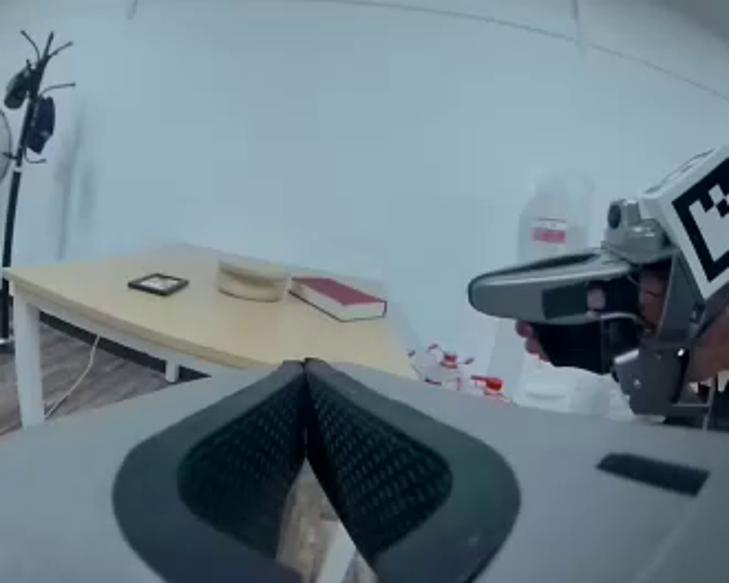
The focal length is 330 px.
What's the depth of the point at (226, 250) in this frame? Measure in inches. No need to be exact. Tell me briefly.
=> The point at (226, 250) has a depth from the camera of 60 inches.
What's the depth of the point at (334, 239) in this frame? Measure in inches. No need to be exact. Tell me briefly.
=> The point at (334, 239) has a depth from the camera of 61 inches.
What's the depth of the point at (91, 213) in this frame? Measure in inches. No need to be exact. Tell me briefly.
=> The point at (91, 213) has a depth from the camera of 57 inches.
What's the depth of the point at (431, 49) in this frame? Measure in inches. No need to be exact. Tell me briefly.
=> The point at (431, 49) has a depth from the camera of 54 inches.
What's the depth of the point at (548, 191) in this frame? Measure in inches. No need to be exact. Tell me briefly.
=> The point at (548, 191) has a depth from the camera of 57 inches.
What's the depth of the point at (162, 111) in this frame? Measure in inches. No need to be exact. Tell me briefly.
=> The point at (162, 111) has a depth from the camera of 53 inches.
